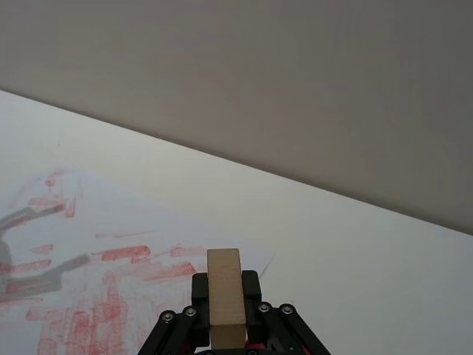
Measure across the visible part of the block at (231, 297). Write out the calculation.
Actual size ≈ 1.7 cm
Edges: (208, 299), (245, 297)
Apparent size = sqrt((245 - 208)^2 + (299 - 297)^2) = 37 px
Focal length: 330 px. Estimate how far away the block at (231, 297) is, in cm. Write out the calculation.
Distance from the camera = focal length * actual size / apparent size = 330 * 1.7 / 37 = 15.2 cm
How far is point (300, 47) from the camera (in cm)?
32.8
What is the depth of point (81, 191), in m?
0.353
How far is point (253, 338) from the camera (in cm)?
14.5
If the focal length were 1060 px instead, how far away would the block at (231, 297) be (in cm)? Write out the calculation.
Distance from the camera = focal length * actual size / apparent size = 1060 * 1.7 / 37 = 48.7 cm
